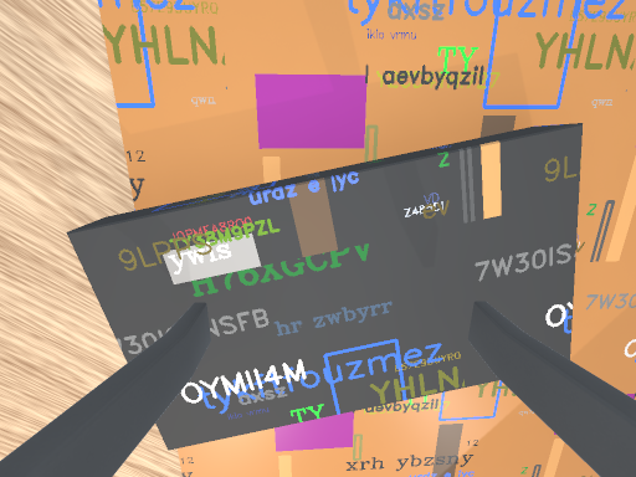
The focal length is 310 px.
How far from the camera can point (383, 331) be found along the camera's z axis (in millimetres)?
154

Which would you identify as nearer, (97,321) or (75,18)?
(75,18)

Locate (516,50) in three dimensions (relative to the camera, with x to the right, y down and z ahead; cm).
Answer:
(9.4, -8.9, 14.9)

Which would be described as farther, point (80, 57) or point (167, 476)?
point (167, 476)

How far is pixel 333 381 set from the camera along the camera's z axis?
16.1 cm

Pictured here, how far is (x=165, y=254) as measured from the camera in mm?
136

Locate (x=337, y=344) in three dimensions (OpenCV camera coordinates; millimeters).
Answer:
(10, 53, 155)

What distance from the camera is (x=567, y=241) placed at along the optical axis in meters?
0.15

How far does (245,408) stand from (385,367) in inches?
2.99

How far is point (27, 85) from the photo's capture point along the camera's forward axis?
142 millimetres

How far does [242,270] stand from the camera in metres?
0.14

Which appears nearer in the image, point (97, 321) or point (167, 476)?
point (97, 321)

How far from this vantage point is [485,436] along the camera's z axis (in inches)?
8.68

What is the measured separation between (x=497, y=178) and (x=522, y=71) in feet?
0.20

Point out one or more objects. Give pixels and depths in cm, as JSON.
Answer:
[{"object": "box", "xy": [347, 278], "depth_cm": 14.5}]

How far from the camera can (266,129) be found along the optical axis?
5.98 inches

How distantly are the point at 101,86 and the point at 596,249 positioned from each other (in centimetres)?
27.6

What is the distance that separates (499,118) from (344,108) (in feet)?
0.26
